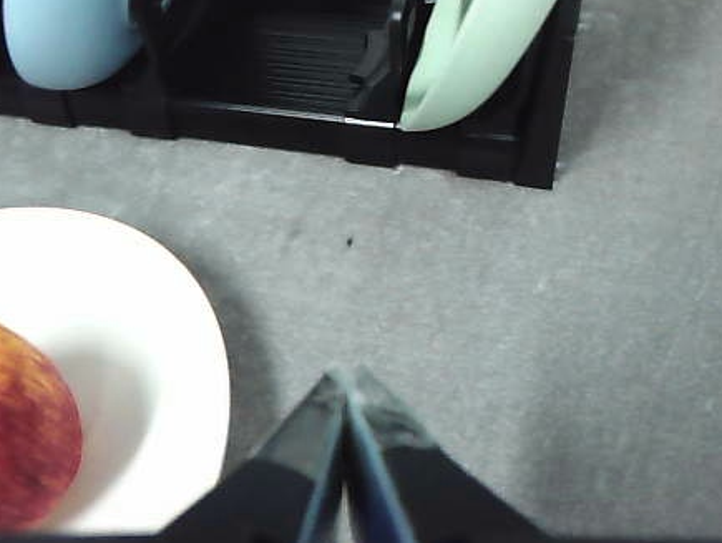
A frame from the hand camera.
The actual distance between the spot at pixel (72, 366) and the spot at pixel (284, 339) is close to 84 millimetres.
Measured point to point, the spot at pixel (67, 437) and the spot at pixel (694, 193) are 254 millimetres apart.
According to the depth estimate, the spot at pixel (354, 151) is 334 millimetres from the camera.
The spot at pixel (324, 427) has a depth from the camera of 106 millimetres.
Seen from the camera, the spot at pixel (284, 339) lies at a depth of 291 millimetres.
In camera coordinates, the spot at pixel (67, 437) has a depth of 241 millimetres.
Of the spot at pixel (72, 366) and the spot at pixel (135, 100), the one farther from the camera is the spot at pixel (135, 100).
